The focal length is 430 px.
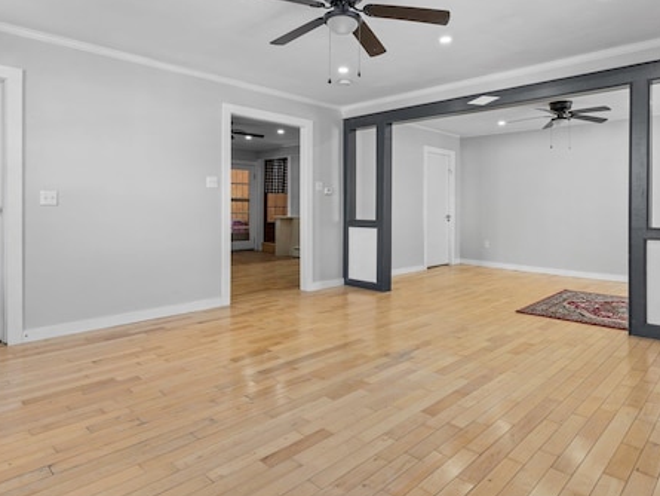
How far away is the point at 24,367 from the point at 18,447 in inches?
48.9

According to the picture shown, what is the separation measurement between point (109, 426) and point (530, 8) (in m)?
3.71

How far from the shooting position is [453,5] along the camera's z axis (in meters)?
2.92

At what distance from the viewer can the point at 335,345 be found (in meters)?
3.47

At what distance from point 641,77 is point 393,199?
3.95 metres

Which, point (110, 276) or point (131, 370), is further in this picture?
point (110, 276)

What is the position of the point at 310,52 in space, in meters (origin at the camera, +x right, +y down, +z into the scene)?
(-0.17, -1.80, 3.90)

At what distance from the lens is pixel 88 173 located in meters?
3.94

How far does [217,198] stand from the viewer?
15.8 feet

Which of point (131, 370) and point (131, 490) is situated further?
point (131, 370)

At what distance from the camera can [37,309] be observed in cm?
375

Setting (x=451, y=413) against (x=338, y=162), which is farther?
(x=338, y=162)

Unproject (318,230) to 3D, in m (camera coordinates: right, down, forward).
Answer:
(-0.15, -0.24, 5.89)

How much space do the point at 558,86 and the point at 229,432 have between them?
4.12m

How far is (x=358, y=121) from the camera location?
234 inches

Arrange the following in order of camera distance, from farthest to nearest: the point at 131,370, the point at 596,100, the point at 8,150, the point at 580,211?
1. the point at 580,211
2. the point at 596,100
3. the point at 8,150
4. the point at 131,370

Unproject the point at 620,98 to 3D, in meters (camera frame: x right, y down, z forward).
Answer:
(3.69, -1.89, 5.10)

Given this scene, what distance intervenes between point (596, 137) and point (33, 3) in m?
7.21

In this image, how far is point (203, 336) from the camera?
379 cm

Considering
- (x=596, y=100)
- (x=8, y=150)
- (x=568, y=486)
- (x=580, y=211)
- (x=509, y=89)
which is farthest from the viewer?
(x=580, y=211)

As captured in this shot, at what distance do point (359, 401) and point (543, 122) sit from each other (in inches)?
236

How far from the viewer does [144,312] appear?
4.35 meters

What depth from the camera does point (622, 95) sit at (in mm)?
4946
